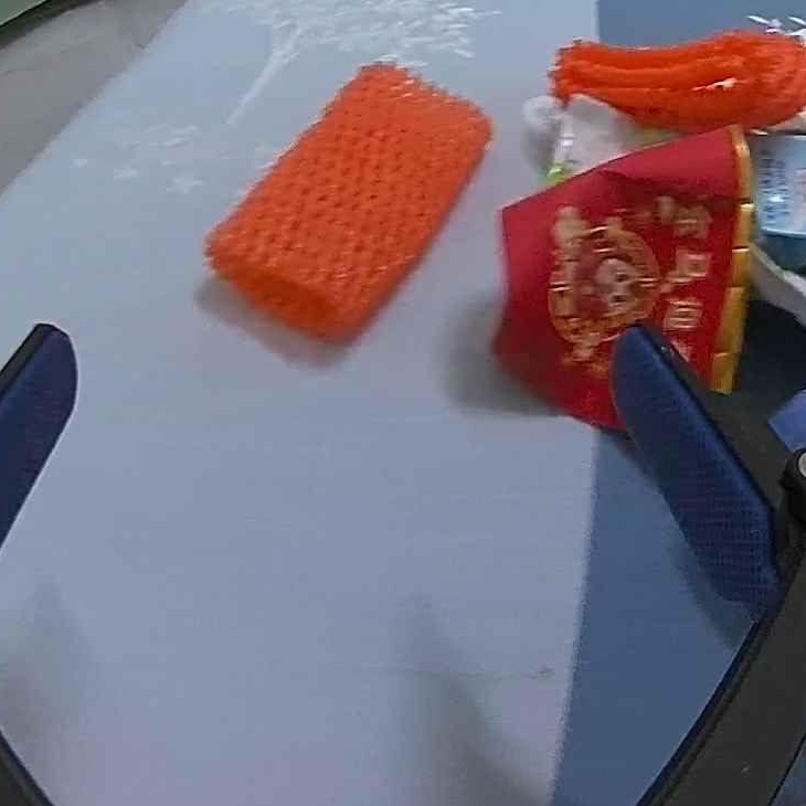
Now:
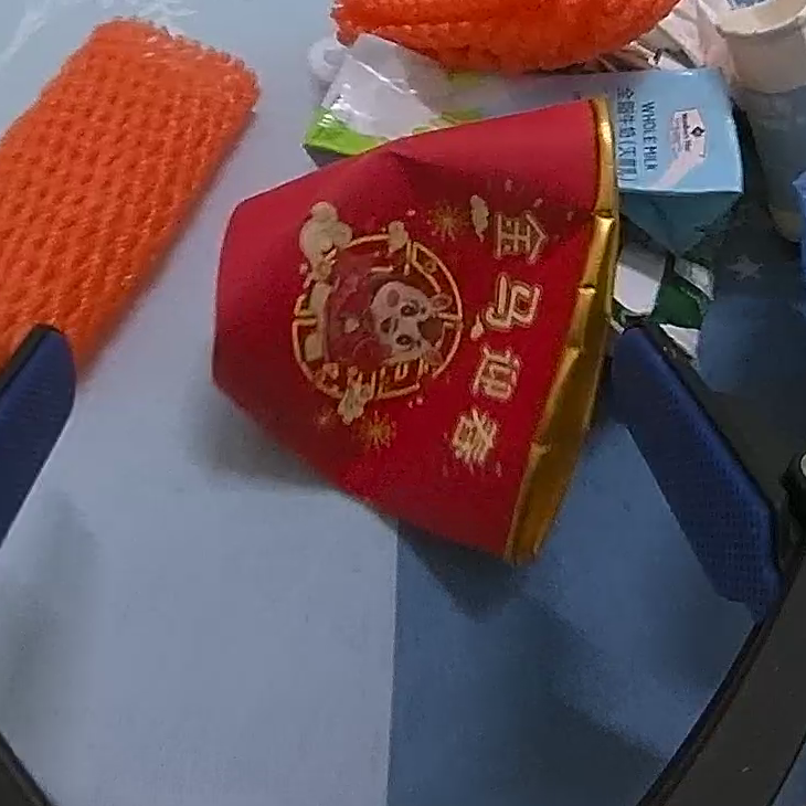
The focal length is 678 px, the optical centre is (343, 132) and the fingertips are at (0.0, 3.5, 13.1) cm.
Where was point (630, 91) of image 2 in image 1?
[769, 150]
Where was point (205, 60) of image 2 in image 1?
[453, 103]
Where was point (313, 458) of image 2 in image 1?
[546, 388]
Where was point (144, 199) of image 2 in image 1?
[420, 200]
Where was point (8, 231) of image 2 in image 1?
[318, 213]
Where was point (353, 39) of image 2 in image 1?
[568, 96]
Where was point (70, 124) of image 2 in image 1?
[356, 140]
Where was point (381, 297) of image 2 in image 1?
[602, 269]
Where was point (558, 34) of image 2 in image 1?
[727, 105]
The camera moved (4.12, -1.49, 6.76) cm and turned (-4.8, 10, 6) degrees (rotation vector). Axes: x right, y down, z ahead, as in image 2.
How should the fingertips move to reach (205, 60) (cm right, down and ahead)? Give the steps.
Match in image 1: (453, 103)
Lens distortion: small
Without the rotation = (453, 103) rotated by (4.8, -10, -6) degrees = (328, 41)
Parallax in x = 328 - 205 = 123 px
Pixels from centre = 328 - 343 = -15 px
Depth = (focal length × move right - pixels from centre × move ahead) / parallax = (678 × 4.12 - (-15) × 6.76) / 123 = (2793.36 - (-101.4)) / 123 = 2894.76 / 123 = 23.5 cm
Right of the camera ≈ -4.9 cm
Down from the camera ≈ -2.6 cm
Offset = (right, down, depth) - fingertips = (-4.9, -2.6, 23.5) - (0.0, 3.5, 13.1) = (-4.9, -6.1, 10.4) cm
Between the fingers? no
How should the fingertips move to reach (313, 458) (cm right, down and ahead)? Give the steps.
Match in image 1: (546, 388)
Lens distortion: large, but it mostly cancels out here
Without the rotation = (546, 388) rotated by (4.8, -10, -6) degrees = (440, 302)
Parallax in y = 302 - 458 = -156 px
Pixels from centre = 302 - 132 = 170 px
Depth = (focal length × move down - pixels from centre × move ahead) / parallax = (678 × (-1.49) - 170 × 6.76) / (-156) = (-1010.22 - 1149.2) / (-156) = -2159.42 / (-156) = 13.8 cm
Right of the camera ≈ -0.7 cm
Down from the camera ≈ 7.2 cm
Offset = (right, down, depth) - fingertips = (-0.7, 7.2, 13.8) - (0.0, 3.5, 13.1) = (-0.7, 3.7, 0.7) cm
Between the fingers? no
